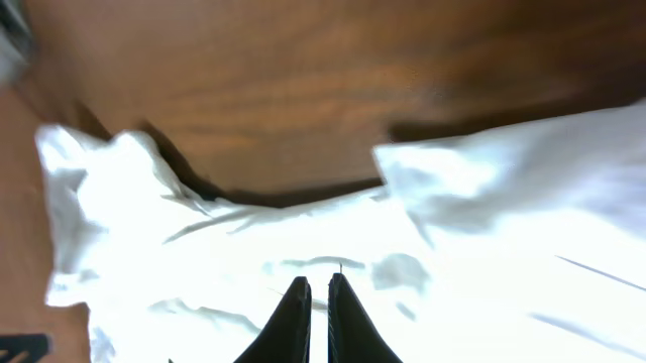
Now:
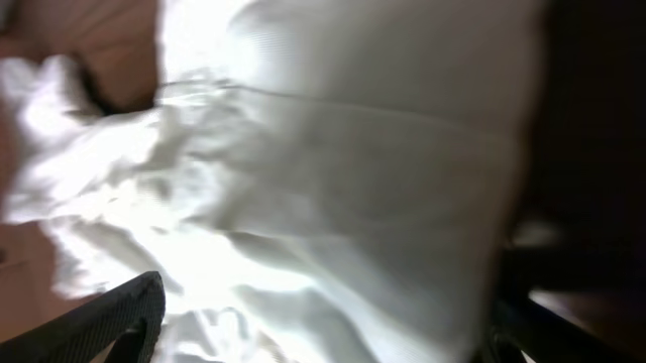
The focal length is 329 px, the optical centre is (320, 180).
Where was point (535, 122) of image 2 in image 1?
out of view
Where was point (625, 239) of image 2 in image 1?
out of view
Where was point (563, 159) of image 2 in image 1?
out of view
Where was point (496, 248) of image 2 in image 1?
out of view
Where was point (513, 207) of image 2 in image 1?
out of view
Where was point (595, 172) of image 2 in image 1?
out of view
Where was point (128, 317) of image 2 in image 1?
on the gripper
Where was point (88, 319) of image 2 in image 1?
on the gripper
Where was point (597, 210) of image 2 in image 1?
out of view
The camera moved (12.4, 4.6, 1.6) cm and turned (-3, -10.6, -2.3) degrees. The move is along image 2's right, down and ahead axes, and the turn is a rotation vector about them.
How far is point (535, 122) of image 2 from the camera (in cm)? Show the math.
In image 1: out of view, so can't triangulate
Depth by eye ≈ 7.5 cm
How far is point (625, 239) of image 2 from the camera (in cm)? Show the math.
In image 1: out of view, so can't triangulate
Depth by eye ≈ 6.9 cm
